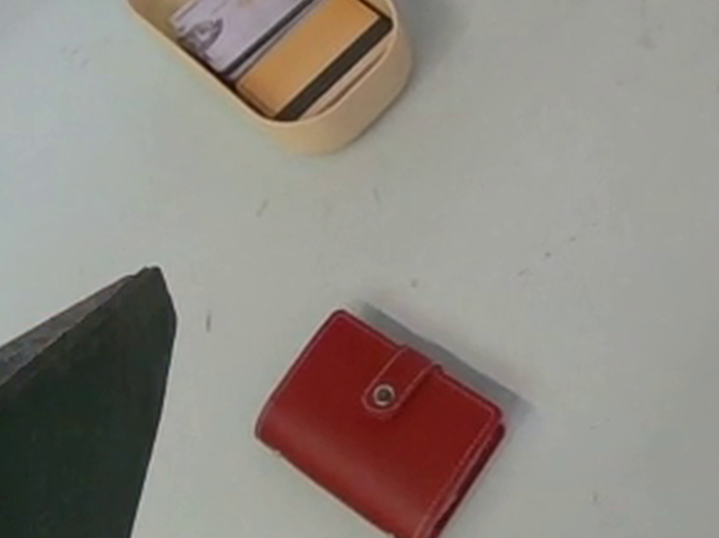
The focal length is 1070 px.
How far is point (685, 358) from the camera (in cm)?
51.5
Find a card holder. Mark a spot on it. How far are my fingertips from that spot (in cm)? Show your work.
Where the fingertips would meet: at (468, 295), depth ≈ 14.9 cm
Card holder: at (373, 420), depth ≈ 50.7 cm
Forward = object depth - fingertip depth = 50.7 - 14.9 = 35.8 cm
Right of the fingertips ≈ -4.9 cm
Down from the fingertips ≈ 10.0 cm
Distance = √(forward² + right² + down²) = √(35.8² + (-4.9)² + 10.0²) = 37.5 cm
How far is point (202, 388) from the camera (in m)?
0.561
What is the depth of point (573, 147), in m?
0.580
